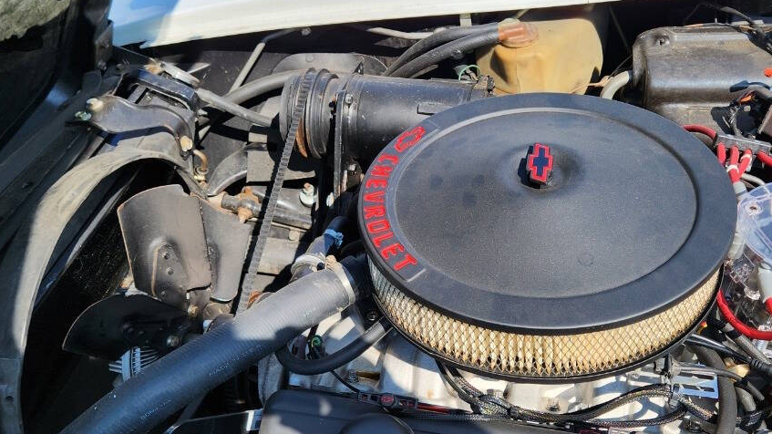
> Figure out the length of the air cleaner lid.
~335 millimeters
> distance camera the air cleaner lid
~1059 millimeters
